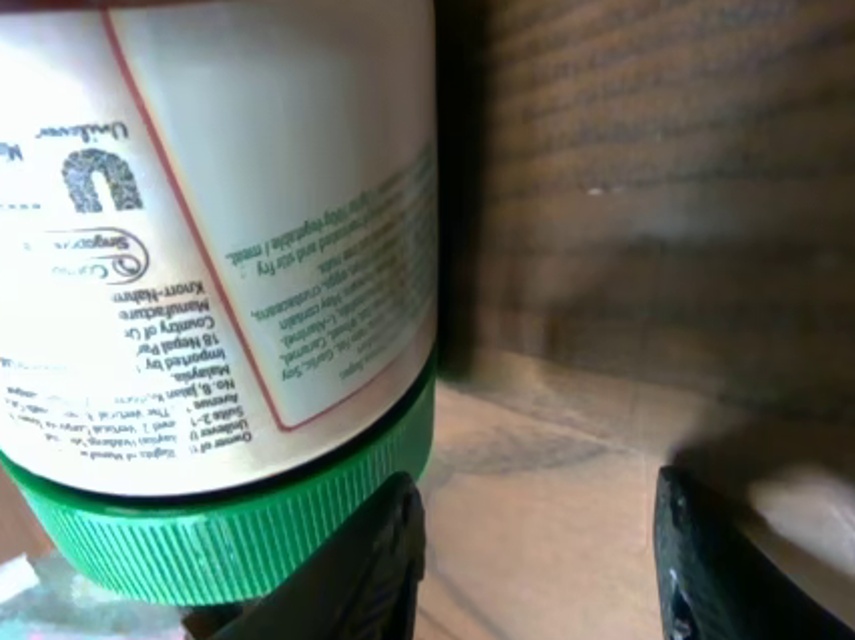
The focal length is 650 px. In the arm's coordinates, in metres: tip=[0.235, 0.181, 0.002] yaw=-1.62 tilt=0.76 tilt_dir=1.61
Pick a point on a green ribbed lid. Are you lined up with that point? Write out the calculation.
Green ribbed lid: pixel (207, 552)
Where the gripper would land if lowered straight down: (595, 470)
Offset right in the image ~ -0.026 m
Offset up in the image ~ 0.003 m
Image right, in the arm's axes = (cos(yaw), sin(yaw)) = (cos(-1.62), sin(-1.62)) = (-0.049, -0.999)
Image up, in the arm's axes = (-sin(yaw), cos(yaw)) = (0.999, -0.049)
Move = offset right * image right + offset up * image up = -0.026 * (-0.049, -0.999) + 0.003 * (0.999, -0.049) = (0.004, 0.026) m
New position = tip + move = (0.235, 0.181) + (0.004, 0.026) = (0.239, 0.207) m
Distance to move = sqrt(0.004**2 + 0.026**2) = 0.026 m
Lined up (within 0.02 m)? 0.026 >= 0.02, so no
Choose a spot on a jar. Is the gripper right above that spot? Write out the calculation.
Jar: pixel (163, 185)
Where the gripper would land if lowered straight down: (595, 470)
Offset right in the image ~ -0.023 m
Offset up in the image ~ 0.054 m
Image right, in the arm's axes = (cos(yaw), sin(yaw)) = (cos(-1.62), sin(-1.62)) = (-0.049, -0.999)
Image up, in the arm's axes = (-sin(yaw), cos(yaw)) = (0.999, -0.049)
Move = offset right * image right + offset up * image up = -0.023 * (-0.049, -0.999) + 0.054 * (0.999, -0.049) = (0.055, 0.020) m
New position = tip + move = (0.235, 0.181) + (0.055, 0.020) = (0.290, 0.201) m
Distance to move = sqrt(0.055**2 + 0.020**2) = 0.059 m
Lined up (within 0.02 m)? 0.059 >= 0.02, so no
